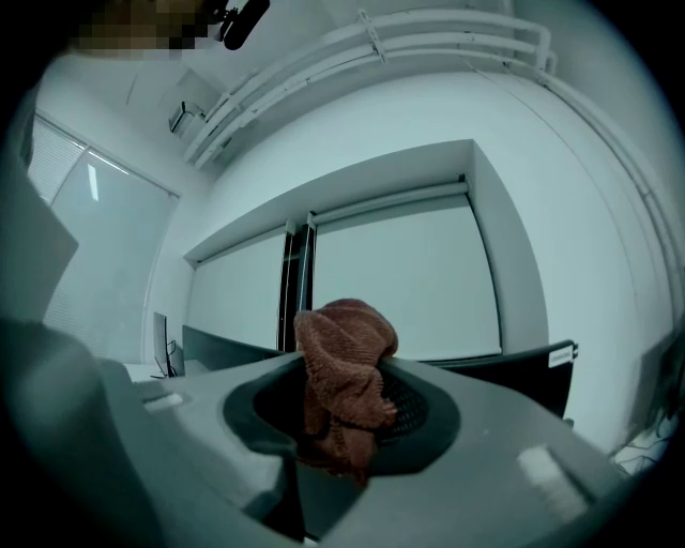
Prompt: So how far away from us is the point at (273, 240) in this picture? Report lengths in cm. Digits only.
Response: 84.2

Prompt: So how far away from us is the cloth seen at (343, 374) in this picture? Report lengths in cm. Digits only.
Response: 7.7

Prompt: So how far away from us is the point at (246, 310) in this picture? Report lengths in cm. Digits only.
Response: 78.4

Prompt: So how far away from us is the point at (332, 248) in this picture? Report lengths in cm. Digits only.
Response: 71.6

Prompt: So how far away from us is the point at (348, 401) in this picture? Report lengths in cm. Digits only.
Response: 7.1

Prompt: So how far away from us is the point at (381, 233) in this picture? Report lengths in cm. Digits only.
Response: 64.1

